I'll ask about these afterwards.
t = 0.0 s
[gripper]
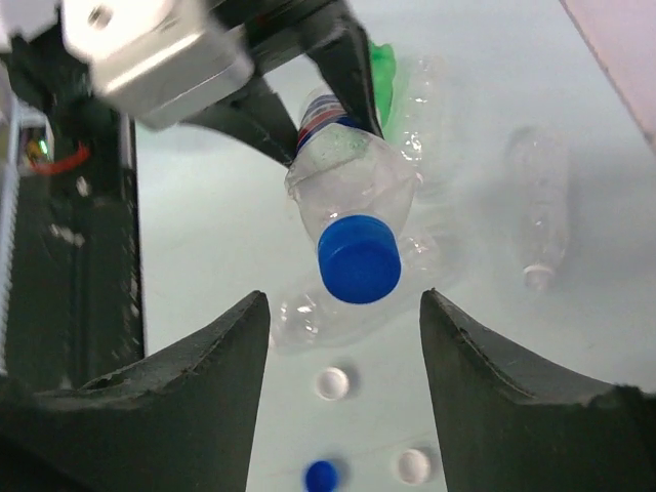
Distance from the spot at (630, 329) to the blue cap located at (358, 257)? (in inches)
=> Roughly 19.3 inches.
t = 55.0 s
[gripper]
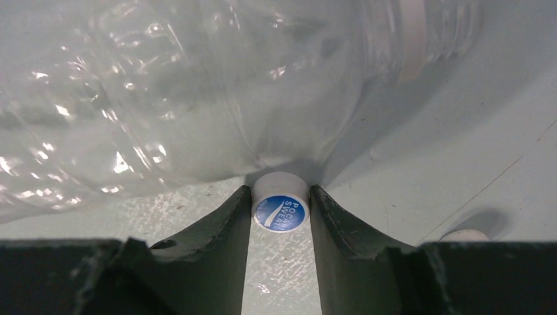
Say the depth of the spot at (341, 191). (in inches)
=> Maybe 5.9 inches.
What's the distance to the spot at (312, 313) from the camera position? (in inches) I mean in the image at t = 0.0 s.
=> Looks like 18.3 inches.
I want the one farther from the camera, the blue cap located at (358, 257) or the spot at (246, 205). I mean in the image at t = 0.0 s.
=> The spot at (246, 205) is farther.
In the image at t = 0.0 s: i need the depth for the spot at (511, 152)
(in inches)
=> Roughly 23.2 inches.
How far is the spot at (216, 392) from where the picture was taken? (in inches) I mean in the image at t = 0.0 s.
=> Depth: 3.7 inches.
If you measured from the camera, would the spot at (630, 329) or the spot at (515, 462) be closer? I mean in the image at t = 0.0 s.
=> The spot at (515, 462) is nearer the lens.
